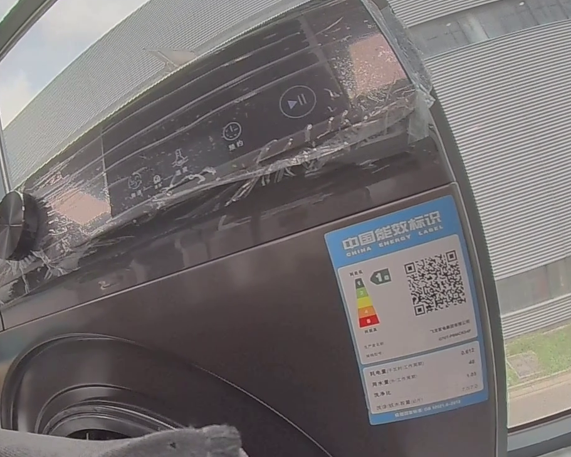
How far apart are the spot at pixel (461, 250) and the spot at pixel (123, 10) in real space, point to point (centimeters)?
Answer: 133.1 centimeters.
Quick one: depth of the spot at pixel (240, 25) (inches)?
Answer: 35.1 inches.
